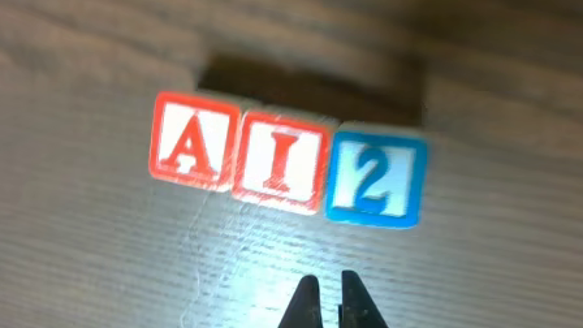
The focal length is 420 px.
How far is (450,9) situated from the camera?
0.147m

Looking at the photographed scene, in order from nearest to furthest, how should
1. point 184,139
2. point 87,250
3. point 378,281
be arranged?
point 184,139 → point 378,281 → point 87,250

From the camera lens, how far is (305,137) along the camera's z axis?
5.30 inches

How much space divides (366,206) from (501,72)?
71 mm

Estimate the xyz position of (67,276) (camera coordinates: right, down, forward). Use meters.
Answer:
(-0.101, 0.051, 0.197)

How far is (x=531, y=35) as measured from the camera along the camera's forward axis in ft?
0.469

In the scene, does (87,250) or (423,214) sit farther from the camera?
(87,250)

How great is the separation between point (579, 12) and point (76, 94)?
19.6 cm

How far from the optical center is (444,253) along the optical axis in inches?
6.39

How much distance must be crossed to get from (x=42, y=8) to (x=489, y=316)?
21.9cm

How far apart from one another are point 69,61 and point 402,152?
0.461 ft

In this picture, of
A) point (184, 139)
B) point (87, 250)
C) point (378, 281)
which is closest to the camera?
point (184, 139)

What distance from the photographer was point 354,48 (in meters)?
0.156

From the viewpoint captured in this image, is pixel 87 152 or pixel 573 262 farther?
pixel 87 152

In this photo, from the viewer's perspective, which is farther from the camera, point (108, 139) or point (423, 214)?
point (108, 139)

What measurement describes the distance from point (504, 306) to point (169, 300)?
0.458 feet

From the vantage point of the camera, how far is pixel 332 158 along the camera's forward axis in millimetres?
134

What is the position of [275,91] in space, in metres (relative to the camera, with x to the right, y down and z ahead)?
(-0.006, -0.028, 0.164)

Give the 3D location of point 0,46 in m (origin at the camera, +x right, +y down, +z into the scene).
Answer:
(-0.122, -0.050, 0.183)

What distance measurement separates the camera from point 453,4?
0.146m

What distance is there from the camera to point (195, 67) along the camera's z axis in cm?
16.9

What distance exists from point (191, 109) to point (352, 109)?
0.059 m

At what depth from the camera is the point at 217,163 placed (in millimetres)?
142
